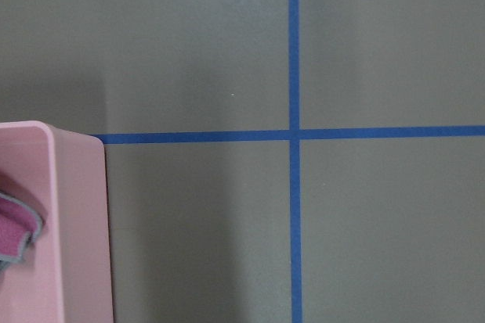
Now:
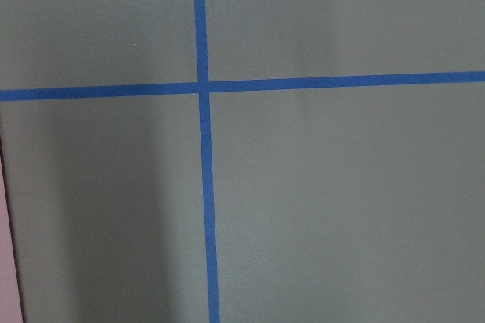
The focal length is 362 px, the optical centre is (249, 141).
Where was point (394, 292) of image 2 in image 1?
[466, 309]
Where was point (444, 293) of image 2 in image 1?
out of view
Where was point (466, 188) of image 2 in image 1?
out of view
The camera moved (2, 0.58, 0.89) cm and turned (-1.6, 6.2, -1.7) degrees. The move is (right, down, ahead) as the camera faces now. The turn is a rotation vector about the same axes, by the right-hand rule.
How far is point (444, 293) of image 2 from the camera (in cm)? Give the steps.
Match in image 1: out of view, so can't triangulate
Depth ~ 36.3 cm
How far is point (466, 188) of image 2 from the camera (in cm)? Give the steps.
Match in image 1: out of view, so can't triangulate
Depth ~ 35.6 cm
